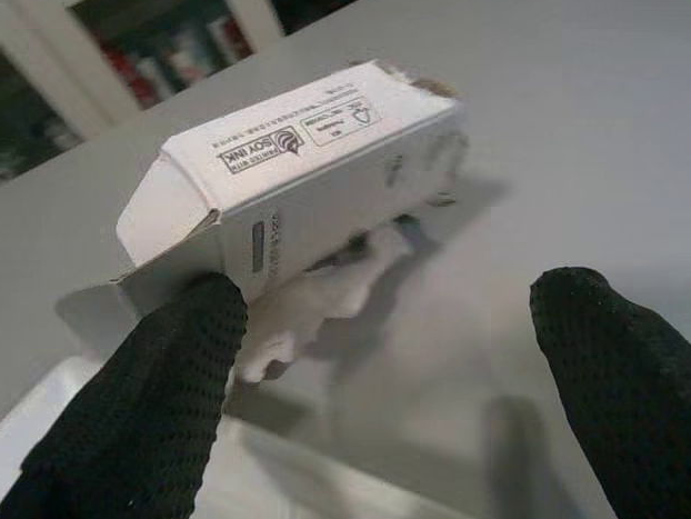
Q: Report the point-to-point distance between the small white carton at (293, 160) and the surface at (450, 115). A rough figure will do.
A: 2 inches.
Q: What's the camera's distance to the surface at (260, 137)? A rough figure will do.
A: 5 inches.
Q: Distance from camera: which is greater, the surface at (651, 380) or the small white carton at (293, 160)?
A: The small white carton at (293, 160).
Q: I'm wondering how far the surface at (651, 380) is from the surface at (373, 110). A rough figure will do.
A: 4 inches.
Q: For this image, determine the depth of the surface at (373, 110). A rough figure will do.
A: 5 inches.
Q: Kindly provide the distance between the surface at (432, 162) and the surface at (311, 420). A rough figure will do.
A: 4 inches.
Q: Camera-wise, the surface at (432, 162) or the surface at (311, 420), which is closer?
A: The surface at (311, 420).
Q: Please report the distance between the lens and the surface at (346, 288). A rough figure will do.
A: 6 inches.
